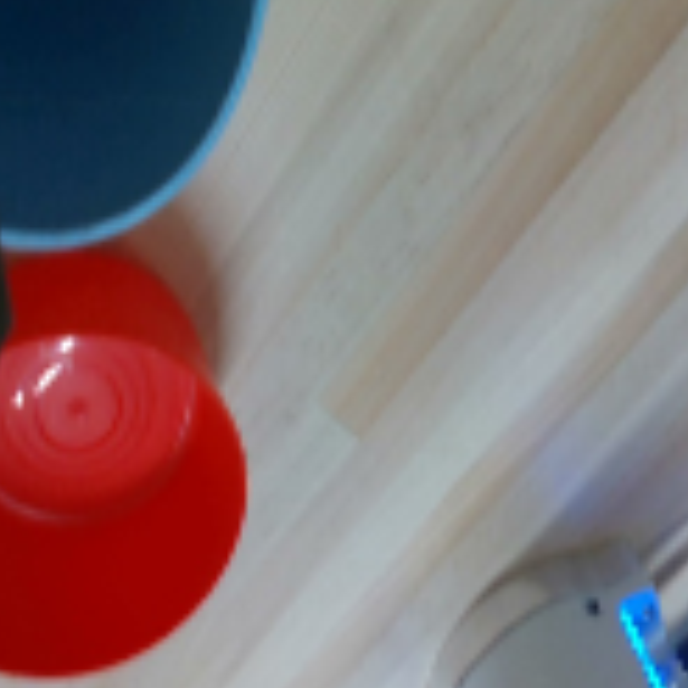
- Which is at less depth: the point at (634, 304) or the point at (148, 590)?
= point at (148, 590)
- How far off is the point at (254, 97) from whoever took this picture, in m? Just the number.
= 0.233
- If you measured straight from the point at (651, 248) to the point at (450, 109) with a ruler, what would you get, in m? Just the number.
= 0.132
